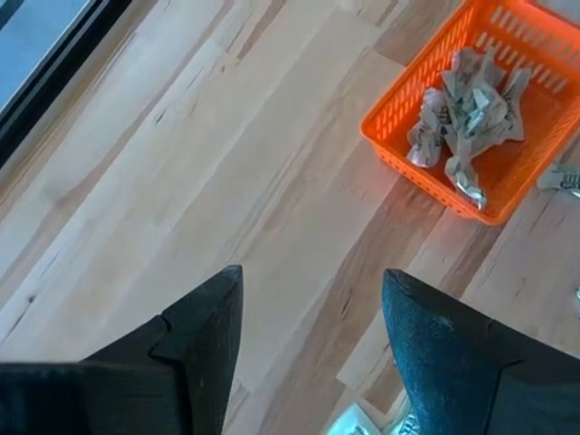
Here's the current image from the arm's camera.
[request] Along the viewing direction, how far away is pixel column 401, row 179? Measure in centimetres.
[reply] Around 32.3 cm.
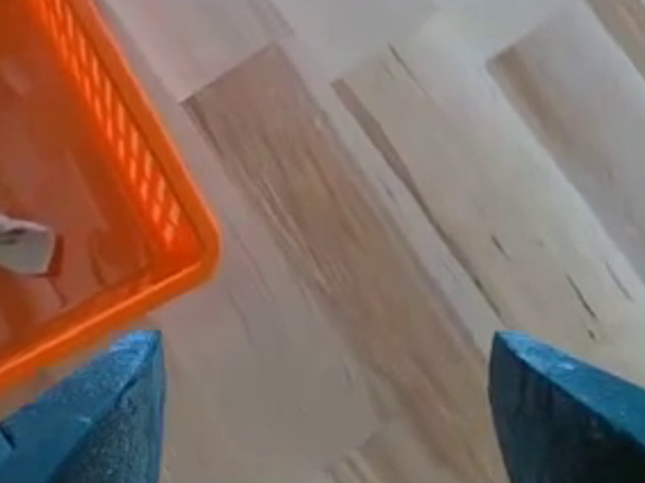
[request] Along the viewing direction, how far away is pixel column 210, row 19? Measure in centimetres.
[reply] Around 23.8 cm.
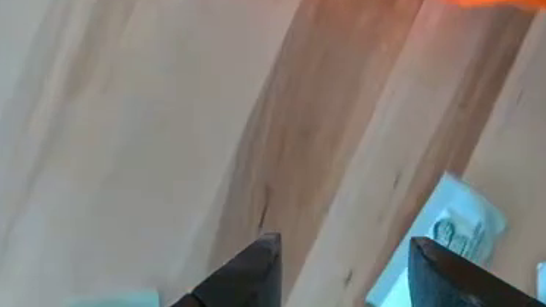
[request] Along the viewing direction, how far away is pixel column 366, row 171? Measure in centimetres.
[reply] Around 18.9 cm.
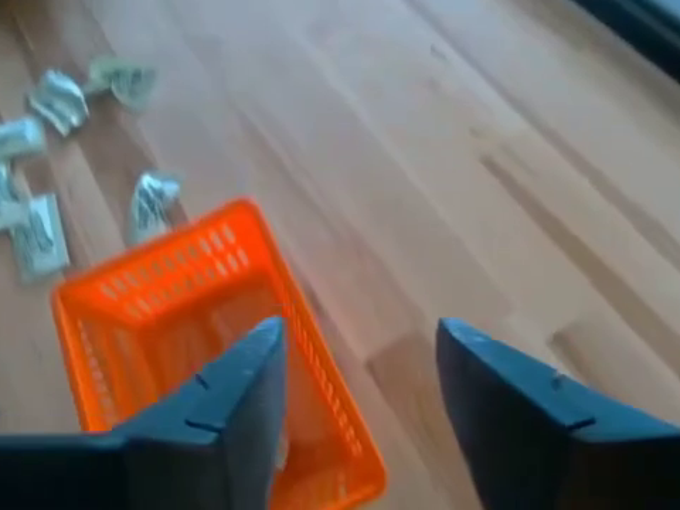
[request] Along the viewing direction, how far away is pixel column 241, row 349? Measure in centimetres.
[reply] Around 8.7 cm.
